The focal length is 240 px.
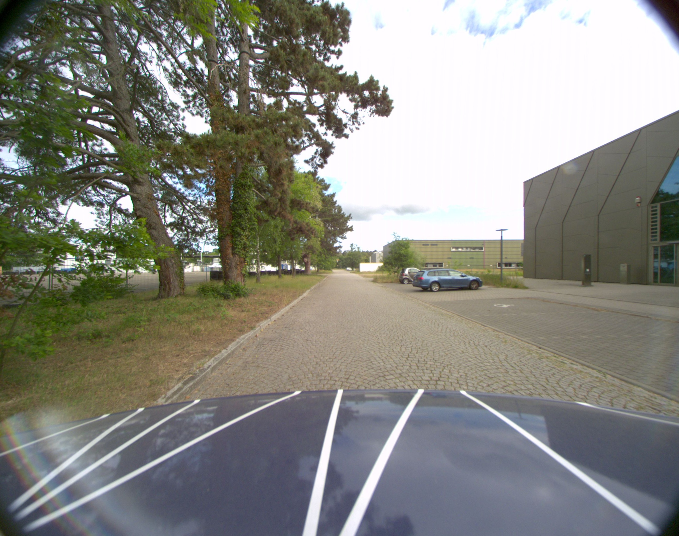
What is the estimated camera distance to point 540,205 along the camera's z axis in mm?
22579

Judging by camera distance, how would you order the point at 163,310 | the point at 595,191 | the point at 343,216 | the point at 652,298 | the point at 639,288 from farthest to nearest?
the point at 343,216, the point at 595,191, the point at 639,288, the point at 652,298, the point at 163,310

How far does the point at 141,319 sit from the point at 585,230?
27.5m

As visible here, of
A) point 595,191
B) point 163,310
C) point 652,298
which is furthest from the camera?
point 595,191

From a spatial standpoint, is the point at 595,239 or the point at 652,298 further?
the point at 595,239

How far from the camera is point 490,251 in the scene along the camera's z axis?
7813cm

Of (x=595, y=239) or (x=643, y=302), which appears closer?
(x=643, y=302)

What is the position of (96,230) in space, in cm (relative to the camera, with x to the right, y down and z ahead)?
(-1264, -206, 1233)

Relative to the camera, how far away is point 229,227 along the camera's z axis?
9477 millimetres

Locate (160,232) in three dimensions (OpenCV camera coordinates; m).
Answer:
(-6.59, -1.39, 8.74)

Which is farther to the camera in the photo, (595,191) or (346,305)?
(595,191)

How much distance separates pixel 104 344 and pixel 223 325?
208cm

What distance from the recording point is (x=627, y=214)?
1576 cm

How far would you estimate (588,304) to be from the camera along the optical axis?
32.9 feet

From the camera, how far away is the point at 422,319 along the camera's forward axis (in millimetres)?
7933

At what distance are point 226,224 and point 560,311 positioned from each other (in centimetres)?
1336

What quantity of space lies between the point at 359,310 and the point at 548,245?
878 inches

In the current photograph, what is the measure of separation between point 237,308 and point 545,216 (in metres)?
27.1

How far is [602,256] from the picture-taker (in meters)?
17.2

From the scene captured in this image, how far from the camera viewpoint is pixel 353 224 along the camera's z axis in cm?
4023

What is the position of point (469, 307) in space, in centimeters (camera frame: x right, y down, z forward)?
(563, 160, 1047)

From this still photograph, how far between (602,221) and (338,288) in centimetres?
1973

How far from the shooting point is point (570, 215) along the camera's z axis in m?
19.7
